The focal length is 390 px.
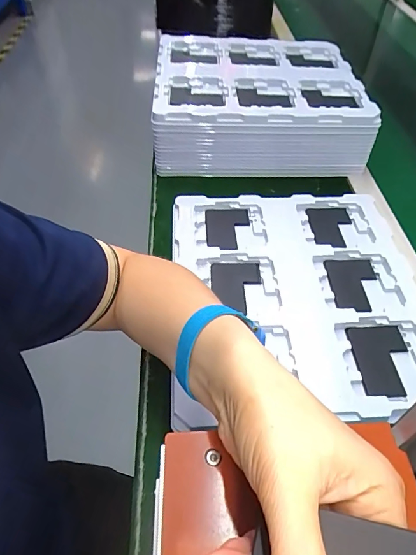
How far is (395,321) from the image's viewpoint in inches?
16.19

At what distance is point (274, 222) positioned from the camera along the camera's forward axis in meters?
0.511

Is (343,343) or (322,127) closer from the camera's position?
(343,343)

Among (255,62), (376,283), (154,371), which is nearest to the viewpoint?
(154,371)

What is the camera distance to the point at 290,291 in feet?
1.430

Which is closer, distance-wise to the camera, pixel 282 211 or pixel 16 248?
pixel 16 248

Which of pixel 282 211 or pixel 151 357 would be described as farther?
pixel 282 211

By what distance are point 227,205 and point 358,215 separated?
0.179 meters

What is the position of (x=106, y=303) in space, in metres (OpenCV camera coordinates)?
(-0.086, 0.022, 0.334)

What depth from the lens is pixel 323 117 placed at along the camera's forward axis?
0.526 m

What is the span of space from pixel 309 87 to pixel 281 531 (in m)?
0.615

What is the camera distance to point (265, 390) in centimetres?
17.5

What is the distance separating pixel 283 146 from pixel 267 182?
0.071 m

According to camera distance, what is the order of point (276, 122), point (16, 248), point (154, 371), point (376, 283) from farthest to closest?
point (276, 122)
point (376, 283)
point (154, 371)
point (16, 248)

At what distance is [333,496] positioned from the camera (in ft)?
0.517

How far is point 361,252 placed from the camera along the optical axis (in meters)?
0.480

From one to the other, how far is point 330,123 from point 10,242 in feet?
1.454

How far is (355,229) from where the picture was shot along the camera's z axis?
1.699ft

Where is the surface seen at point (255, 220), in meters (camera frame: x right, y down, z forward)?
(0.063, -0.077, 0.522)

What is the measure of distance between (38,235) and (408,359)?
35.9 centimetres

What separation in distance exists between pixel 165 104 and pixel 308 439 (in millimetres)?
502

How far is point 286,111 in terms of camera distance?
0.536 m

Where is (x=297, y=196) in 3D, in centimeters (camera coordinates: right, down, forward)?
(12.4, -11.2, 54.1)
